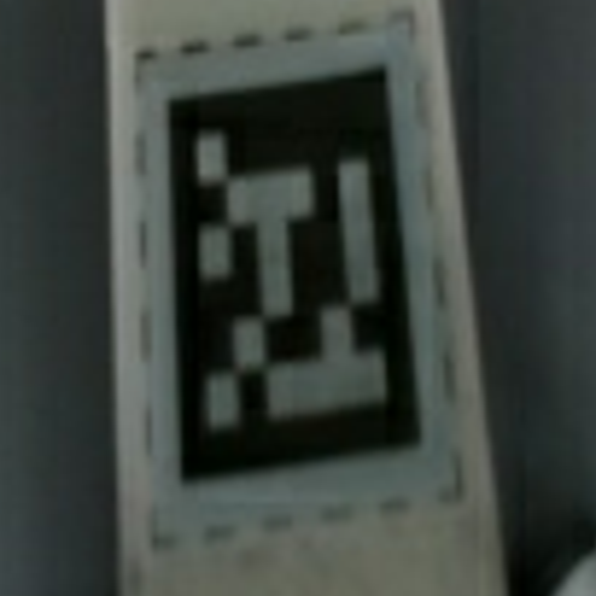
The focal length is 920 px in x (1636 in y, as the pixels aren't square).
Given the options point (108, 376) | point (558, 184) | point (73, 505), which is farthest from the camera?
point (73, 505)

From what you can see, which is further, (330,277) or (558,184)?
(558,184)

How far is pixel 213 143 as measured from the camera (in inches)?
3.16

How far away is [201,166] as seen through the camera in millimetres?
80

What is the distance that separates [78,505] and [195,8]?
1.109ft

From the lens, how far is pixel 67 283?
30.6 centimetres

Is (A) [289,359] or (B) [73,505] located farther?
(B) [73,505]

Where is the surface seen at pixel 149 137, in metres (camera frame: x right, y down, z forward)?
(-0.013, -0.008, 0.080)

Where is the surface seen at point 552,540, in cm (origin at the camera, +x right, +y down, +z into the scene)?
(11.8, 6.4, 44.0)

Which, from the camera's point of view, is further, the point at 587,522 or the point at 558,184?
the point at 587,522

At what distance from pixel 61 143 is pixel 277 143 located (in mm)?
198

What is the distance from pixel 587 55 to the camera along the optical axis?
0.254m

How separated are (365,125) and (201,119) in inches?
0.57

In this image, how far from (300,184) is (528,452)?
12.76 inches

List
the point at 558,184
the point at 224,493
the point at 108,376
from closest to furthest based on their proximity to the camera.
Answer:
the point at 224,493, the point at 558,184, the point at 108,376

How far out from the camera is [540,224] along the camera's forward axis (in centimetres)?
29.7

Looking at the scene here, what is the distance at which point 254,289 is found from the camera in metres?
0.078

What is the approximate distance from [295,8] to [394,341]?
0.063 feet

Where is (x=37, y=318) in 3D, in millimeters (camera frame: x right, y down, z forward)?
(-91, 4, 318)

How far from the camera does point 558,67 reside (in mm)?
256

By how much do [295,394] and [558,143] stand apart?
0.703ft

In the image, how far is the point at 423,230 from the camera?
0.261 ft

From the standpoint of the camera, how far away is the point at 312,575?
7.5 cm
